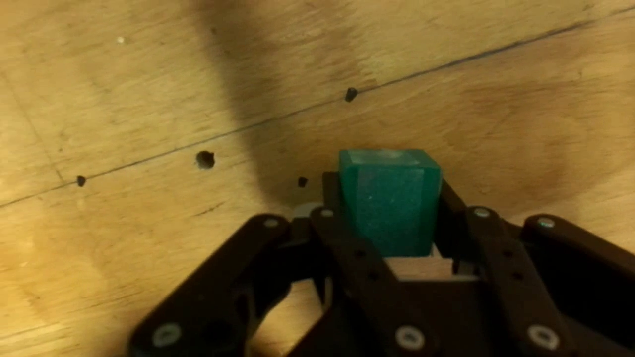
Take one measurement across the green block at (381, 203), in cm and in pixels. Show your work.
True size ≈ 3.6 cm
Edge pixels: (344, 203), (437, 203)
Size in pixels = 437 − 344 = 93 px
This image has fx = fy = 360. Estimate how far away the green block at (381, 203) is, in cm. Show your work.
Depth = focal length × true size ÷ size in pixels = 360 × 3.6 ÷ 93 = 13.9 cm
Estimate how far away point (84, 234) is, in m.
0.202
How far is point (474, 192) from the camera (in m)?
0.178
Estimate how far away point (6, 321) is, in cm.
22.5
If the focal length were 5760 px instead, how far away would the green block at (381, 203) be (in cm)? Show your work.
Depth = focal length × true size ÷ size in pixels = 5760 × 3.6 ÷ 93 = 223.0 cm
